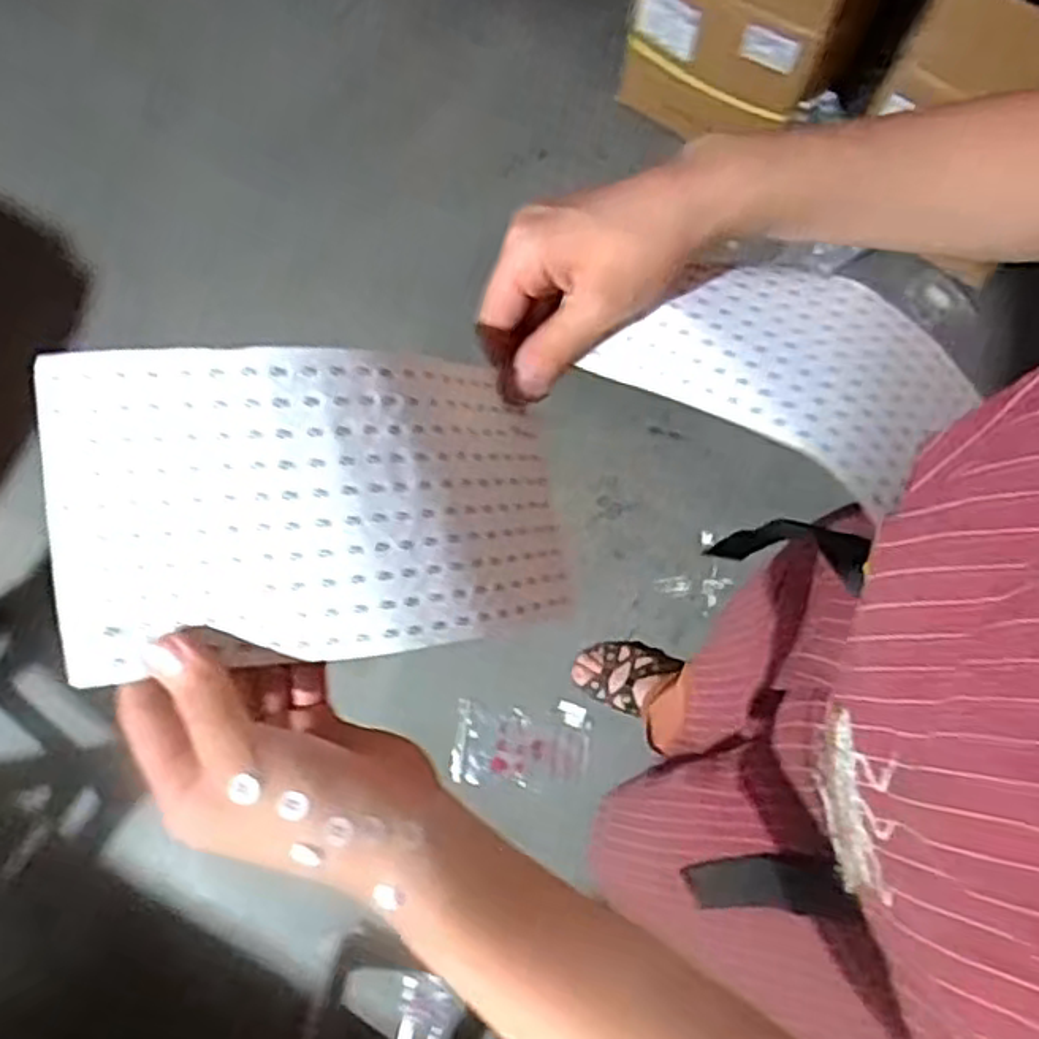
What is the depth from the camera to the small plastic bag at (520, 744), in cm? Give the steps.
Edges: (451, 748), (590, 748)
True size parallel to the image plane ≈ 20.7 cm
Size in pixels = 590 − 451 = 139 px
Focal length ≈ 900 px
Depth = focal length × true size ÷ size in pixels = 900 × 20.7 ÷ 139 = 134.0 cm
